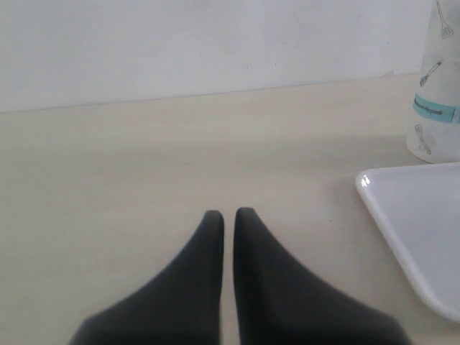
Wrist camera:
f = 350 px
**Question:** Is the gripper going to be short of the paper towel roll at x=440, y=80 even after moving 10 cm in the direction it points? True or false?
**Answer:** true

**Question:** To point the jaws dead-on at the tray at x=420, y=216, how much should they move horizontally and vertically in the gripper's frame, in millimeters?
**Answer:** right 188 mm, down 107 mm

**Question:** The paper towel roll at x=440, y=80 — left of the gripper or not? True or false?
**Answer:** false

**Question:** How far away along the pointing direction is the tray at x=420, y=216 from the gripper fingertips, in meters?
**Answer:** 0.209 m

